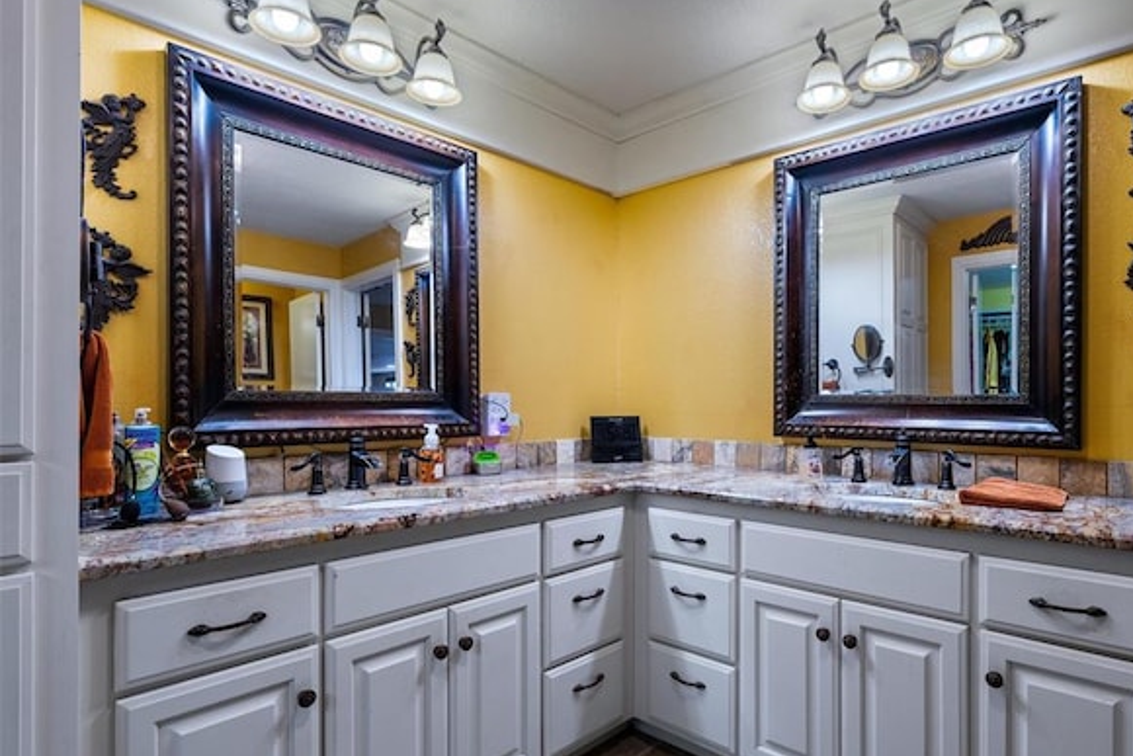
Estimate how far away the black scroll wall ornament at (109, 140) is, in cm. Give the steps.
Endpoints: (113, 93), (113, 197)
Actual size: about 25.2 cm
Size in pixels = 197 - 93 = 104 px
Focal length: about 620 px
Depth = focal length * actual size / size in pixels = 620 * 25.2 / 104 = 150.2 cm
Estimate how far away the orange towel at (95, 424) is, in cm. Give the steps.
Endpoints: (97, 330), (97, 498)
Actual size: about 32.8 cm
Size in pixels = 498 - 330 = 168 px
Depth = focal length * actual size / size in pixels = 620 * 32.8 / 168 = 121.0 cm
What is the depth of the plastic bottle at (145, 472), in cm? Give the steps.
Endpoints: (141, 408), (147, 522)
Actual size: about 25.1 cm
Size in pixels = sqrt((147 - 141)^2 + (522 - 408)^2) = 114 px
Depth = focal length * actual size / size in pixels = 620 * 25.1 / 114 = 136.5 cm
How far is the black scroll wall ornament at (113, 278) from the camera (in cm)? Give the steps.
Endpoints: (105, 230), (98, 329)
Actual size: about 24.1 cm
Size in pixels = sqrt((105 - 98)^2 + (329 - 230)^2) = 99 px
Depth = focal length * actual size / size in pixels = 620 * 24.1 / 99 = 150.9 cm
